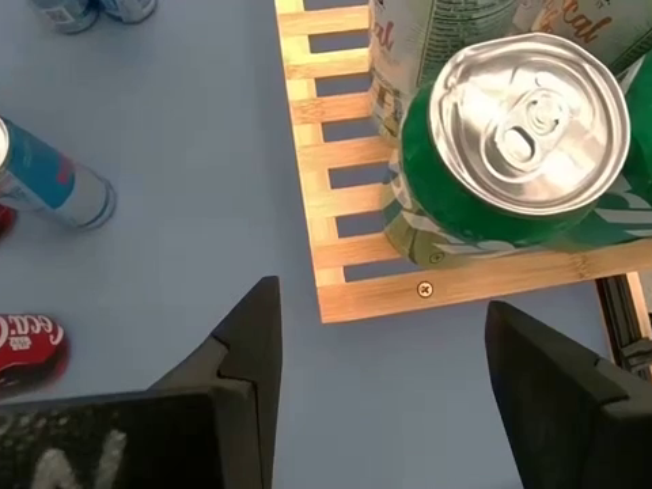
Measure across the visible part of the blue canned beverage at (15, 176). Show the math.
True size: about 5.0 cm
Opposite edges: (6, 205), (30, 134)
Size in pixels = sqrt((30 - 6)^2 + (205 - 134)^2) = 75 px
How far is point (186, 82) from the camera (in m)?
0.412
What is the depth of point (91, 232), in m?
0.382
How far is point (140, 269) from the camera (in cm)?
38.0
